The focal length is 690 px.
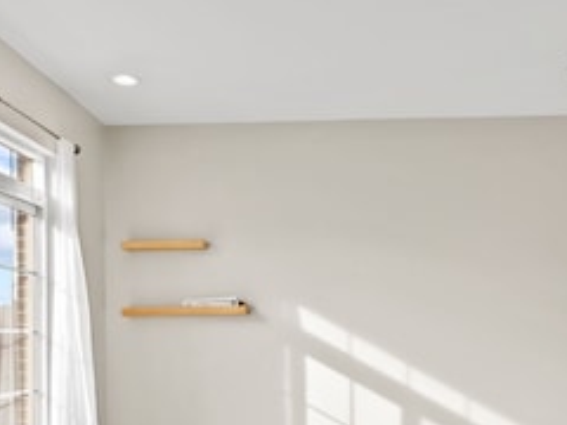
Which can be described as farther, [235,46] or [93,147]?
[93,147]

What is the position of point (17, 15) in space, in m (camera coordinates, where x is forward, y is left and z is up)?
(3.45, 1.22, 0.88)

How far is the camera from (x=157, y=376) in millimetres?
4783

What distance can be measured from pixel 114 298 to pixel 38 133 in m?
1.35

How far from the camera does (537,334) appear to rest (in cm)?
454

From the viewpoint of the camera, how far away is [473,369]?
453 cm

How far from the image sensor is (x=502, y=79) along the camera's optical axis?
413cm

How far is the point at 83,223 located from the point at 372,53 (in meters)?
2.19

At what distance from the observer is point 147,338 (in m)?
4.84

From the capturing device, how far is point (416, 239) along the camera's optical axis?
4.74 m

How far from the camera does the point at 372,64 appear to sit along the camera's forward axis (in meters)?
3.95

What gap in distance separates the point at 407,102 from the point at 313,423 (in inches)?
87.7

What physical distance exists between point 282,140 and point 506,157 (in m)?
1.56

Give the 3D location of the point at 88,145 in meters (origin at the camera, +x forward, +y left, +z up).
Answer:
(4.83, 1.30, 0.42)

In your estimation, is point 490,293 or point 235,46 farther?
point 490,293

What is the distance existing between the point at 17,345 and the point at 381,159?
2.65 m

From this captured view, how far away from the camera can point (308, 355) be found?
468 centimetres

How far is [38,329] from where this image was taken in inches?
162

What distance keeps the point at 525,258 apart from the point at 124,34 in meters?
2.89

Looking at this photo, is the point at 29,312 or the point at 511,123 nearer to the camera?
the point at 29,312

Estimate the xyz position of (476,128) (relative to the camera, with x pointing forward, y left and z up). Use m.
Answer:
(4.85, -1.34, 0.55)
